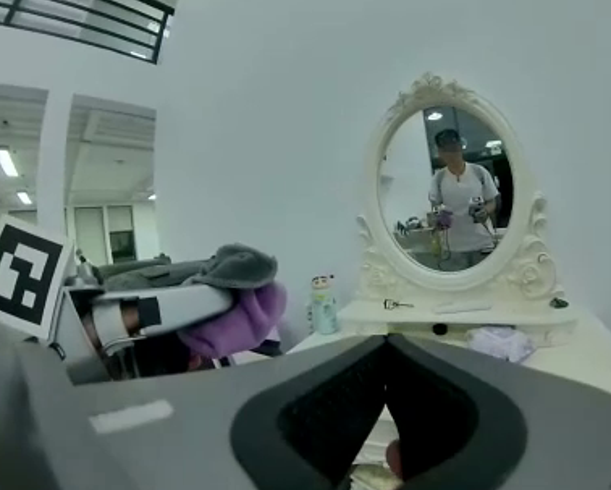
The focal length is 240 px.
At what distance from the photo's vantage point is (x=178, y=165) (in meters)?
1.649

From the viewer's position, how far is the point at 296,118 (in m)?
0.949

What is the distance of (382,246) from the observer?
79.9cm

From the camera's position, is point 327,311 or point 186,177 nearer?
point 327,311

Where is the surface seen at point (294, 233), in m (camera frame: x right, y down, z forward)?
(-0.044, -0.046, 1.028)

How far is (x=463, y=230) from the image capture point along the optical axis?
661 mm

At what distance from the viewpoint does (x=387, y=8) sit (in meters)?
0.641

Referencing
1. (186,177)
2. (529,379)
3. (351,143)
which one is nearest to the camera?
(529,379)

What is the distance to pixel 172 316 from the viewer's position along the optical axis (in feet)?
0.578

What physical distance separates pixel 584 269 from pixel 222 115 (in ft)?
5.652

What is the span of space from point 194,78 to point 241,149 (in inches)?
33.61

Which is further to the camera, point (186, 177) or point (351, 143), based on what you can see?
point (186, 177)

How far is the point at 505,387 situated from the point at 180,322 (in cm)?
19.5

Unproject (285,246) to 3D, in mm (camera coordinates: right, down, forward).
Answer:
(-86, 7, 1072)

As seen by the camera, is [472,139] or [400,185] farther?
[400,185]

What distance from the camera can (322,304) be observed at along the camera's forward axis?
87.0 cm

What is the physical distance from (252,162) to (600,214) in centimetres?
135.1

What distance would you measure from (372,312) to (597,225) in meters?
0.756

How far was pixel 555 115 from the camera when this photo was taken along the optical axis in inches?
15.10

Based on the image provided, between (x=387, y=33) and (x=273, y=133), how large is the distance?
61.4 centimetres

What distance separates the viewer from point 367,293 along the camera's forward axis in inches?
34.05

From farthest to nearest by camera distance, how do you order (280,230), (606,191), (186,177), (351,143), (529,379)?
(186,177) > (280,230) > (351,143) > (606,191) > (529,379)

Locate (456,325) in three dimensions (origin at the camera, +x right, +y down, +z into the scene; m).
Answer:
(0.422, 0.251, 0.606)
